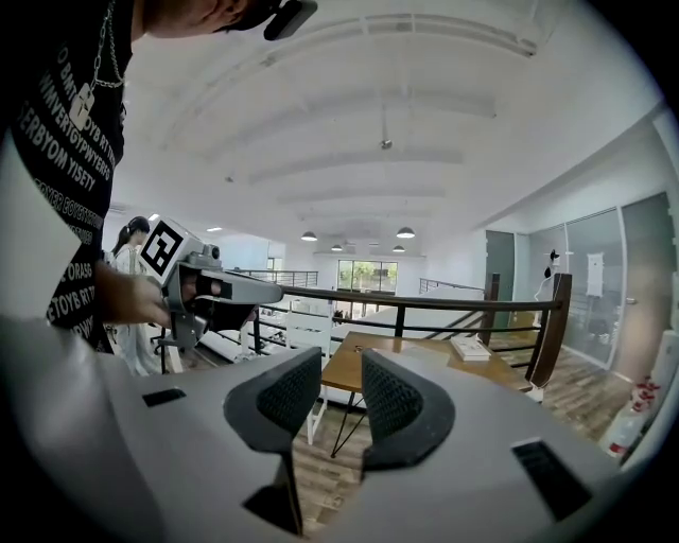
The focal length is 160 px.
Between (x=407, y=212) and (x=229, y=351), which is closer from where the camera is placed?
(x=229, y=351)

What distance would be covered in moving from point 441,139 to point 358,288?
6.79m

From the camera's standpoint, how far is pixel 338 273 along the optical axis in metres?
8.20

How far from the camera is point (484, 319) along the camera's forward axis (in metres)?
2.19

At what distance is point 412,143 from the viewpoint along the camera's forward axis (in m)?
2.56

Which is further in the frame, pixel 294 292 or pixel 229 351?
pixel 229 351

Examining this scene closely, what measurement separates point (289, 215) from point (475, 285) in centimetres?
702.1

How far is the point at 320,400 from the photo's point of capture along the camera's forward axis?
4.134 feet

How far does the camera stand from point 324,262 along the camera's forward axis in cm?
839.6

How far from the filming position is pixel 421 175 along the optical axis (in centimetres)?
347.9

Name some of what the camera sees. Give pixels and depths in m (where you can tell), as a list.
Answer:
- flat white box [470,347]: 0.787 m
- wooden table [342,367]: 0.737 m
- dark railing post [549,329]

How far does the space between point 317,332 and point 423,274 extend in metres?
7.50

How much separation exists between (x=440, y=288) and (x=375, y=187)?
3.42 m

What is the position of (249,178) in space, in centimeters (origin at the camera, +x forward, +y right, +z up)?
(388.8, -257.6, 270.0)

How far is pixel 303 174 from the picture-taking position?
3.90 metres

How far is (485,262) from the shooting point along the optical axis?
3.02m

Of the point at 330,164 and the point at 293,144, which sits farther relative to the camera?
the point at 330,164

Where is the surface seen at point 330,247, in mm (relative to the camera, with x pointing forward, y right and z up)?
(8051, -426, 1230)
